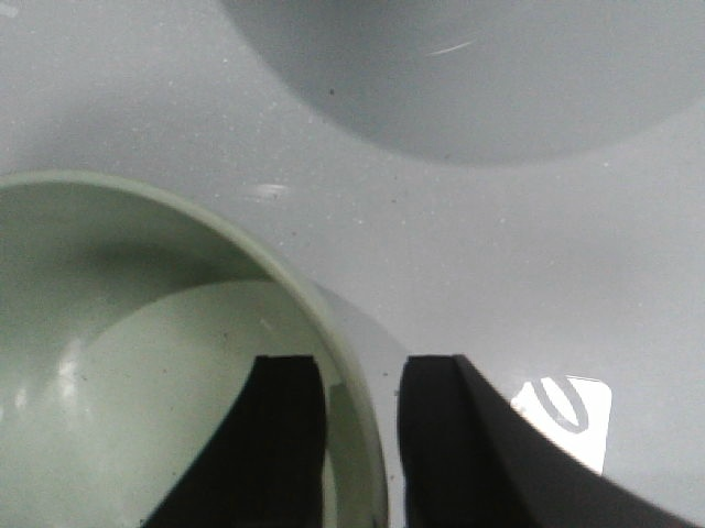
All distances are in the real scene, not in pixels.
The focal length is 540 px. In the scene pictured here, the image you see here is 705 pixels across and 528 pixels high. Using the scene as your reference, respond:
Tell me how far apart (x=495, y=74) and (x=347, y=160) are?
0.157 ft

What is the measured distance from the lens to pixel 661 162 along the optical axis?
5.82 inches

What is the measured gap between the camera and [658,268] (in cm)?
15.0

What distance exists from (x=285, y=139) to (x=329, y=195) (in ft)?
0.071

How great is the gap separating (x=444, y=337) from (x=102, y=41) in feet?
0.460

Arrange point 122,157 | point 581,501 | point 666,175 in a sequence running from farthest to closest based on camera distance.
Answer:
point 122,157
point 666,175
point 581,501

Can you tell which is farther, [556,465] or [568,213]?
[568,213]

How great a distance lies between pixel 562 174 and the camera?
0.152m

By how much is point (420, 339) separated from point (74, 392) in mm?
106

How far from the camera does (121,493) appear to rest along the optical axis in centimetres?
16.4

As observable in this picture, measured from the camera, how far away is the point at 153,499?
160 mm

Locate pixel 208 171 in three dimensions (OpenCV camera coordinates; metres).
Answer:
(-0.044, -0.025, 0.169)

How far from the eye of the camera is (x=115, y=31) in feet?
0.561

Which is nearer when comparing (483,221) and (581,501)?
(581,501)

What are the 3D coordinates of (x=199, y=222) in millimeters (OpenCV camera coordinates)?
(-41, -8, 151)

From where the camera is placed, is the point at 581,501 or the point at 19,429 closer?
the point at 581,501

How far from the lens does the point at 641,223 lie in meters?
0.150

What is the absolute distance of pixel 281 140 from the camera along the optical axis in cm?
16.5

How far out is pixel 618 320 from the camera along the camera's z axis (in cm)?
15.3

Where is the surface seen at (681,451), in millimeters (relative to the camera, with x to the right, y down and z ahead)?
(93, 56, 153)

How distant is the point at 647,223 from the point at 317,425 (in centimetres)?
11.1

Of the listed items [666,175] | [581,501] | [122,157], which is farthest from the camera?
[122,157]

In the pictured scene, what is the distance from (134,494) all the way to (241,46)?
0.139 m
